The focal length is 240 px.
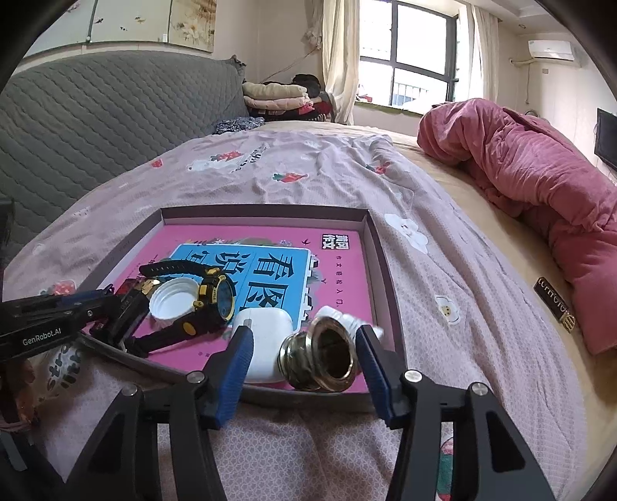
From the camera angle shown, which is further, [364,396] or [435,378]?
[435,378]

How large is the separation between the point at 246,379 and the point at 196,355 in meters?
0.05

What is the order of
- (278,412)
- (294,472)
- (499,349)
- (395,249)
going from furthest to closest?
(395,249) → (499,349) → (278,412) → (294,472)

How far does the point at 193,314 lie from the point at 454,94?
4.03m

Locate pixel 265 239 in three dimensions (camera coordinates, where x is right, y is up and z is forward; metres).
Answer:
(-0.049, 0.037, 0.281)

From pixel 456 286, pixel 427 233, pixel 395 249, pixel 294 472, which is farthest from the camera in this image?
pixel 427 233

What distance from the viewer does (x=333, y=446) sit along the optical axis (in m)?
0.12

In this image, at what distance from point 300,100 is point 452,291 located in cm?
184.7

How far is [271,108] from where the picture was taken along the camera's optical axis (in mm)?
1526

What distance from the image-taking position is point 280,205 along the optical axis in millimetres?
293

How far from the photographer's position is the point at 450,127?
570 millimetres

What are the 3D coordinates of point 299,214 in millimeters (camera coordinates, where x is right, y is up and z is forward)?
(-8, 70, 296)

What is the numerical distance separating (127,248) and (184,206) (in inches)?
4.07

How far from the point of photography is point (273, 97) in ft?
4.84

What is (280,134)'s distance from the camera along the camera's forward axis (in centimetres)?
81.1

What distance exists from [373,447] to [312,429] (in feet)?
0.14

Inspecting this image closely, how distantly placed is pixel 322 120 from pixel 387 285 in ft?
6.38

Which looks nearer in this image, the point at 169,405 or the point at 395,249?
the point at 169,405

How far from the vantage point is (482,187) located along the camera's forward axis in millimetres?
567

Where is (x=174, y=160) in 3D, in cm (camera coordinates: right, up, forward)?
(-41.7, 34.6, 60.5)

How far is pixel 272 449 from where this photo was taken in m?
0.12

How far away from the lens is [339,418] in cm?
13.2

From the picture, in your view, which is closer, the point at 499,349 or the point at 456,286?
the point at 499,349
